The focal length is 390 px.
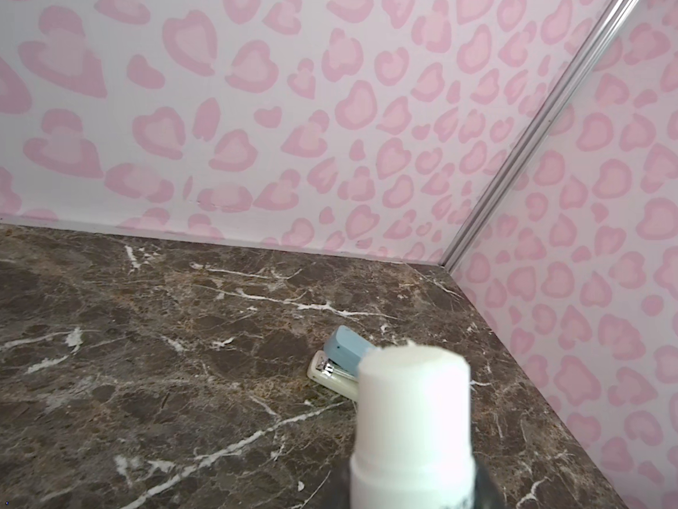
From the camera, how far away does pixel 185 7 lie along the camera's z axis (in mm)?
462

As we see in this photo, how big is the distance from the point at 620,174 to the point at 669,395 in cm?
37.3

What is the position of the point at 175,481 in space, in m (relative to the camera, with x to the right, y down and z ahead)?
(-0.132, 0.179, 0.356)

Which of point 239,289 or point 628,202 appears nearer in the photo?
point 239,289

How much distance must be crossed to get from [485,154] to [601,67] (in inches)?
10.57

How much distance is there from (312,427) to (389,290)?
32.4 centimetres

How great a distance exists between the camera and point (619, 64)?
2.167ft

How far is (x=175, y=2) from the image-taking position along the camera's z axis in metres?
0.456

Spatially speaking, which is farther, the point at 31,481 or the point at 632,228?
the point at 632,228

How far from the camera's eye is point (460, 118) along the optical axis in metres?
0.695

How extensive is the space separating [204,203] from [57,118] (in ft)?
0.592

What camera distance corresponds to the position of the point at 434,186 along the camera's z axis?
0.775 metres

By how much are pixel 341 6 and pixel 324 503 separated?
556 mm

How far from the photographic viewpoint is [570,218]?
716mm

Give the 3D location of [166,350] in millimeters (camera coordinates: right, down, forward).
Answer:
(-174, 95, 449)

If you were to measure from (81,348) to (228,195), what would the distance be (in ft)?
0.891

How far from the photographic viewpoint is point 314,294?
24.27 inches

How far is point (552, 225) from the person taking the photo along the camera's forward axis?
0.745 m

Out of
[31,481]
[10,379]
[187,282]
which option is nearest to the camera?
[31,481]

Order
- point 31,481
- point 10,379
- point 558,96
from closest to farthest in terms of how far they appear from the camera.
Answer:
point 31,481, point 10,379, point 558,96

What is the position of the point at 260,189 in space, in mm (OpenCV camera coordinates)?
(-112, -93, 631)

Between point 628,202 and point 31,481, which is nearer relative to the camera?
point 31,481

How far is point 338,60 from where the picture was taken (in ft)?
1.816
